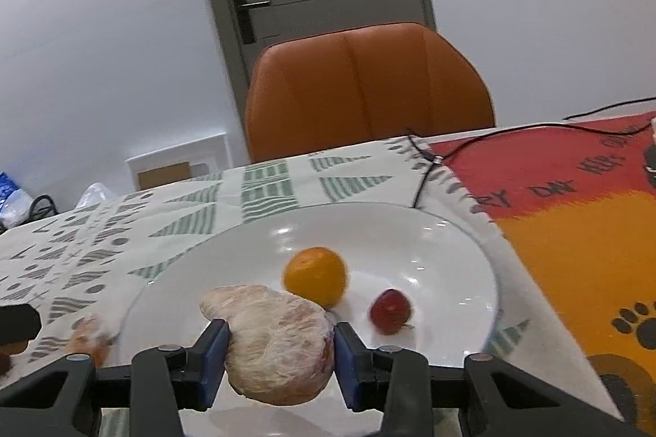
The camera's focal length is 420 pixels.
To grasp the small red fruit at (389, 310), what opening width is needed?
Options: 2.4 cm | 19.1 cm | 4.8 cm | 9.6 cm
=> 2.4 cm
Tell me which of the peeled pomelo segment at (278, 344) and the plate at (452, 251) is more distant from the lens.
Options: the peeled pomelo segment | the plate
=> the plate
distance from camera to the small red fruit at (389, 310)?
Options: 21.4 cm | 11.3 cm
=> 21.4 cm
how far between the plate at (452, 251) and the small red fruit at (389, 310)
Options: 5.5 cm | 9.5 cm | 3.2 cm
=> 5.5 cm
